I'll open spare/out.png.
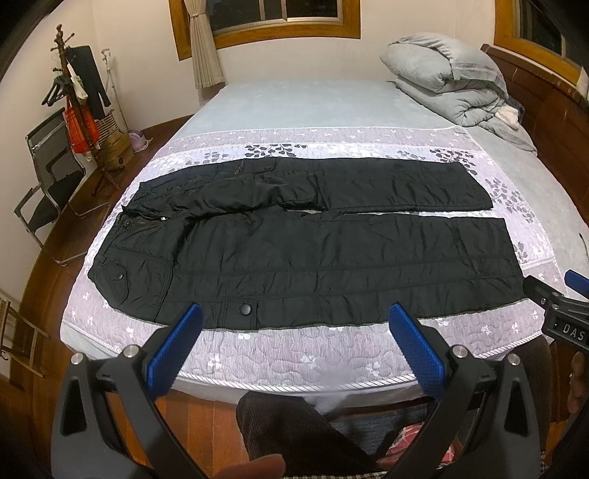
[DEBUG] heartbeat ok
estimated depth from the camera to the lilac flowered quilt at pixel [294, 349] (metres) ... 0.295
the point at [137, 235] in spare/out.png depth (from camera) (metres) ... 0.419
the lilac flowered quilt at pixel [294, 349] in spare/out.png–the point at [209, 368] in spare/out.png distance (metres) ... 0.131
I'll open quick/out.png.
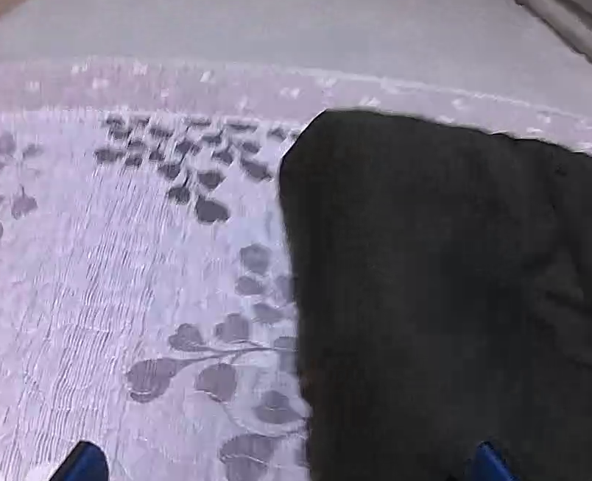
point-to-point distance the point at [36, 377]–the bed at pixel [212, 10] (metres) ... 0.628
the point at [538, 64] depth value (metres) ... 0.692
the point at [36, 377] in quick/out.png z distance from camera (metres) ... 0.198
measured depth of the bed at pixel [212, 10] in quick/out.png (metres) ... 0.651
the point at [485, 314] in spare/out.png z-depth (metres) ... 0.282
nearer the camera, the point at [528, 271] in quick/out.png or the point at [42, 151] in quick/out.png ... point at [528, 271] in quick/out.png
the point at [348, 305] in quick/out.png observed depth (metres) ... 0.178
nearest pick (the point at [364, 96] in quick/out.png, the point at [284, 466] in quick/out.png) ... point at [284, 466] in quick/out.png
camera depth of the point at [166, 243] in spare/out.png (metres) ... 0.395
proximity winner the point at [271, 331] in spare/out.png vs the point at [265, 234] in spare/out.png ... point at [271, 331] in spare/out.png
